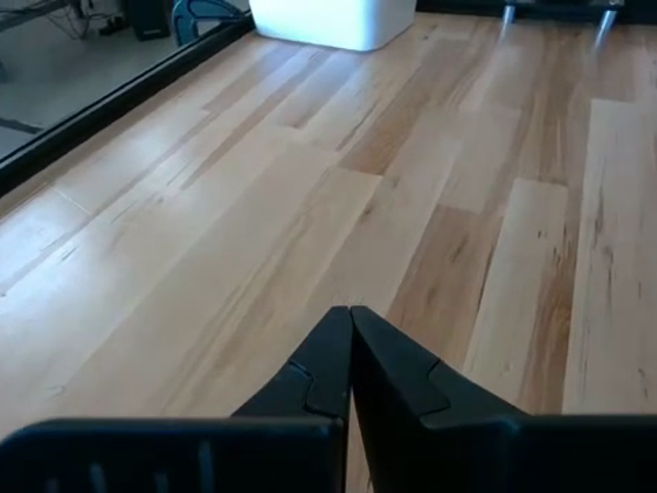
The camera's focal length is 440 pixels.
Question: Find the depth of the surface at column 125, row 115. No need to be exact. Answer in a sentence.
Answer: From the lens, the surface at column 125, row 115 is about 44 cm away.

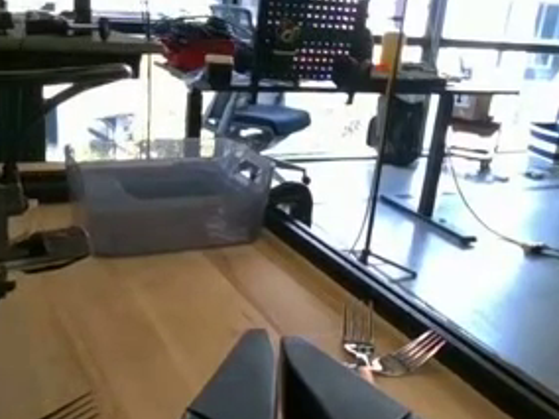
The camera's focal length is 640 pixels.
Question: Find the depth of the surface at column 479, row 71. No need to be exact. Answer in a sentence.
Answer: From the lens, the surface at column 479, row 71 is about 476 cm away.

